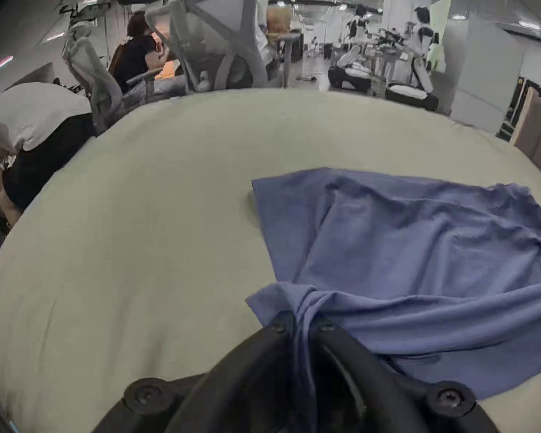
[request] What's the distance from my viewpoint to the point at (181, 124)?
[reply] 0.500 m
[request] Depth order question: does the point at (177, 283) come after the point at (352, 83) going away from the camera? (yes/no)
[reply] No
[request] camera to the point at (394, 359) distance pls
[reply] 0.112 m
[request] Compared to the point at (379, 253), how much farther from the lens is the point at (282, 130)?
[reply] 0.234 m
